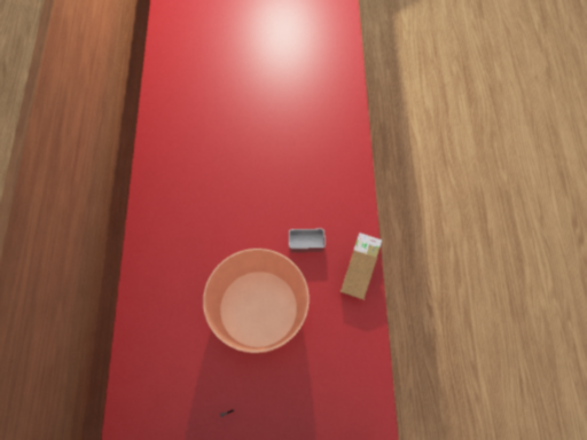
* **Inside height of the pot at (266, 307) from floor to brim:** 9.0 cm
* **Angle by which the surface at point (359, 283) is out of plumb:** 73°
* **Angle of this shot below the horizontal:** 67°
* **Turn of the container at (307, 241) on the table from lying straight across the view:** 2°
